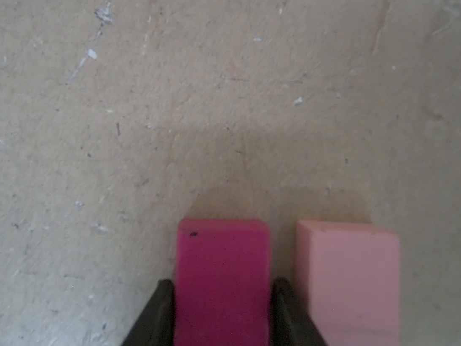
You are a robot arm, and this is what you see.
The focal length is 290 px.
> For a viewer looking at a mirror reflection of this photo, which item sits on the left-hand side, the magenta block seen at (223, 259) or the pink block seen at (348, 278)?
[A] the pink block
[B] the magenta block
[A] the pink block
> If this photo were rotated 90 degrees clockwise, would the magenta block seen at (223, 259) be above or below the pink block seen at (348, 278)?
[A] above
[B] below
[A] above
